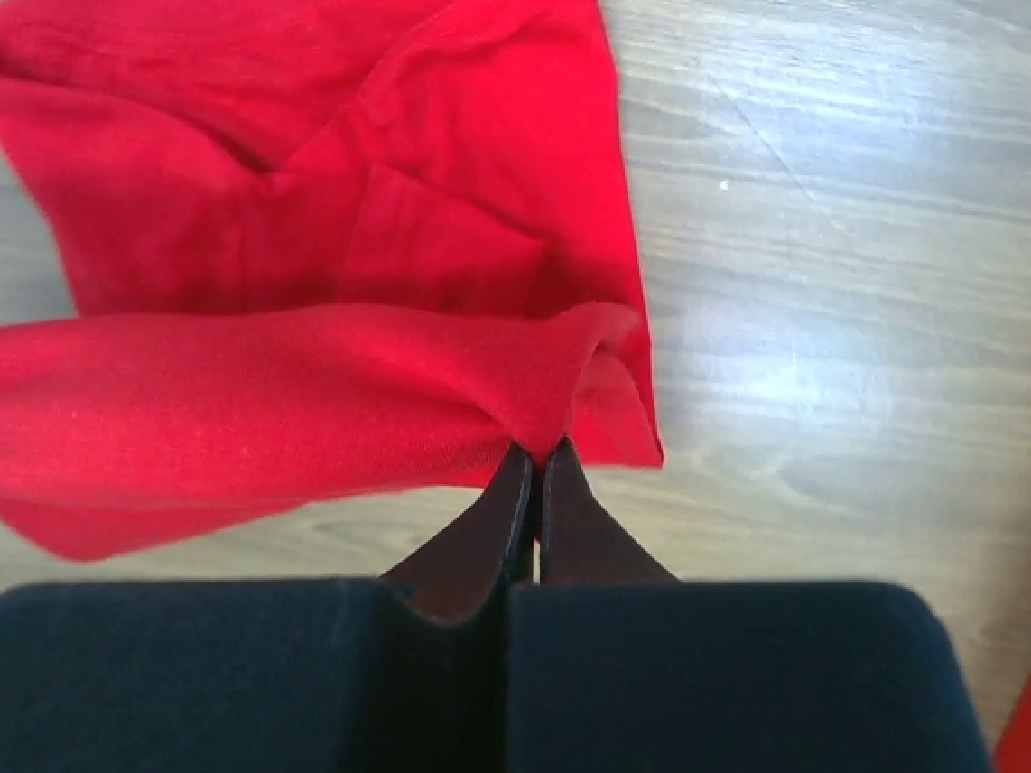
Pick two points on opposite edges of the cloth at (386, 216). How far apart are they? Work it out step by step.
True size ≈ 23.9 cm
Endpoints: (63, 264), (624, 181)
Size in pixels = √((624 − 63)² + (264 − 181)²) = 567 px
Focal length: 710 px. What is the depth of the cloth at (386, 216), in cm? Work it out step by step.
Depth = focal length × true size ÷ size in pixels = 710 × 23.9 ÷ 567 = 29.9 cm
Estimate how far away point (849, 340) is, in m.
0.298
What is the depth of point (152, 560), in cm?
35.9
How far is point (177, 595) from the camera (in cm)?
3.4
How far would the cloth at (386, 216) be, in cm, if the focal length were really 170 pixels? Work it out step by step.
Depth = focal length × true size ÷ size in pixels = 170 × 23.9 ÷ 567 = 7.2 cm
